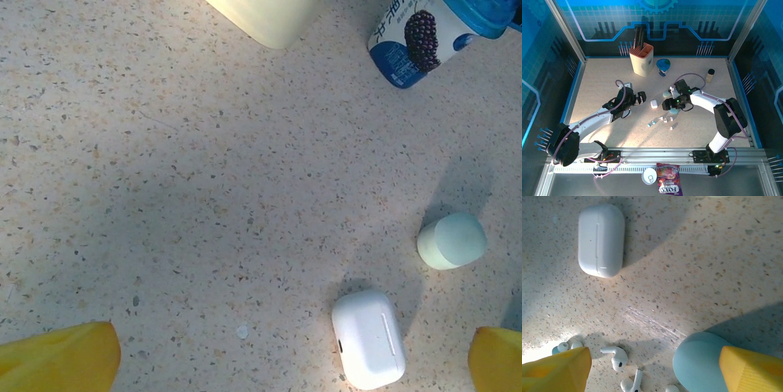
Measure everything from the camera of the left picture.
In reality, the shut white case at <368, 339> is 0.04 metres wide.
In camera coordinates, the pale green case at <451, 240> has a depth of 0.27 metres.
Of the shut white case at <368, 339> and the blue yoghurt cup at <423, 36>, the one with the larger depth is the blue yoghurt cup.
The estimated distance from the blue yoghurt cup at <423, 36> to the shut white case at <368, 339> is 0.25 metres.
